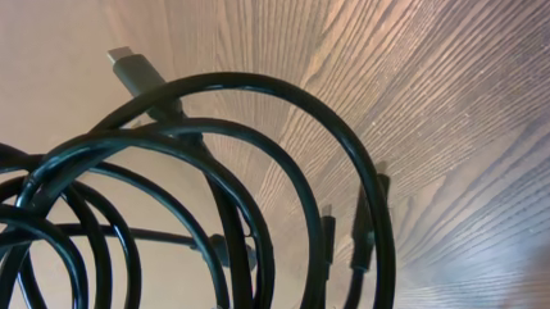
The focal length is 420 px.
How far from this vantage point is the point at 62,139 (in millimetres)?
842

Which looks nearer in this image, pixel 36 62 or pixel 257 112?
pixel 257 112

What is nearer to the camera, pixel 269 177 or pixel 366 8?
pixel 366 8

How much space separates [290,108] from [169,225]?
633mm

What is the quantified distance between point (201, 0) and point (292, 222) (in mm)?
445

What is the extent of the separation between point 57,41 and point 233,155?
0.343 m

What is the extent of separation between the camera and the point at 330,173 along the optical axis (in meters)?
0.539

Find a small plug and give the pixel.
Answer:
(137,69)

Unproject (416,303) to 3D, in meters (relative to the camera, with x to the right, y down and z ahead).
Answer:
(0.216, 0.229, 0.640)

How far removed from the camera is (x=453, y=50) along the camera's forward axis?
0.293 meters

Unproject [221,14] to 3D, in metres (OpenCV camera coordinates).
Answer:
(-0.059, -0.151, 0.457)

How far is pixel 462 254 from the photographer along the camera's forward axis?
0.459 meters

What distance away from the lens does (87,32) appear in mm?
697

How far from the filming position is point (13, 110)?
676 millimetres

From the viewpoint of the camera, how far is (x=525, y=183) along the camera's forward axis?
33.0 centimetres

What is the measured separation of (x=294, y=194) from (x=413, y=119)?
0.334m

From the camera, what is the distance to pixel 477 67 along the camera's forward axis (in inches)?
11.41

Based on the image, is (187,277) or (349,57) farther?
(187,277)
